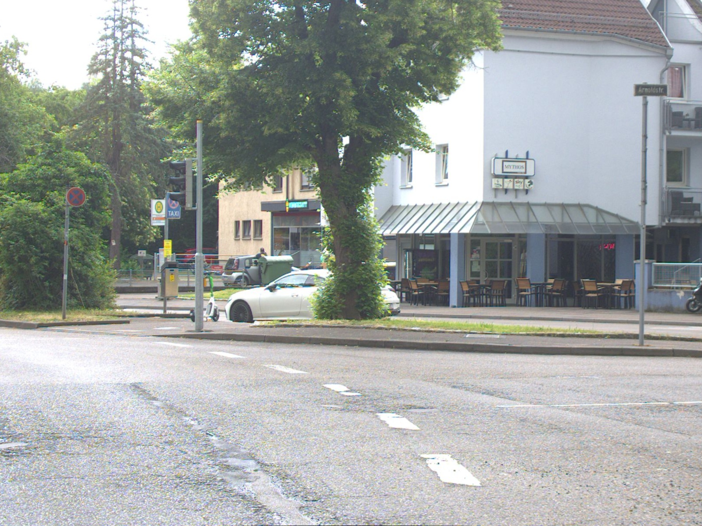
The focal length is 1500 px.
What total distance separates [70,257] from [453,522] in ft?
91.9

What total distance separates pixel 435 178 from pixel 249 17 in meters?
24.2

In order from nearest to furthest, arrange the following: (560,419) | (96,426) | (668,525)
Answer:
(668,525)
(96,426)
(560,419)

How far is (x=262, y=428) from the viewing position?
12.9 m

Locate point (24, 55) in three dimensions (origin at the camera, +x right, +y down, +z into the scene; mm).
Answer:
(-17269, -10943, 79498)

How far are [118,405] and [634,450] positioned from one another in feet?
17.9

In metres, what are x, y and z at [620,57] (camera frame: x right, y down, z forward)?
(8.79, -6.68, 49.09)

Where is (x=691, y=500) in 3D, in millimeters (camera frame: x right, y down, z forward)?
(2139, 1482, 9463)

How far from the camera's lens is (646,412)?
49.8ft

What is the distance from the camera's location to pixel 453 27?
2997 centimetres

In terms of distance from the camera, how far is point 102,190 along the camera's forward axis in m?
36.9

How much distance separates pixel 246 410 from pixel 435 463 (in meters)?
3.90

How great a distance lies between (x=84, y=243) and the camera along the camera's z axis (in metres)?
35.4

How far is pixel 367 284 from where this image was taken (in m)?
30.2

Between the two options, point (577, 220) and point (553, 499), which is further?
point (577, 220)

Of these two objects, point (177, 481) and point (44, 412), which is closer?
point (177, 481)

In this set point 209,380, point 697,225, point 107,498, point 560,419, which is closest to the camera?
point 107,498

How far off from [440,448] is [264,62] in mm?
21380

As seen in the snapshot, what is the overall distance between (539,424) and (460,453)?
2419mm

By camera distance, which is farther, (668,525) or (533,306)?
(533,306)

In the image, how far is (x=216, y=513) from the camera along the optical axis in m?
8.75

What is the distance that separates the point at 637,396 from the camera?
16821 millimetres

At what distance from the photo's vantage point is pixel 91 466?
34.9 ft
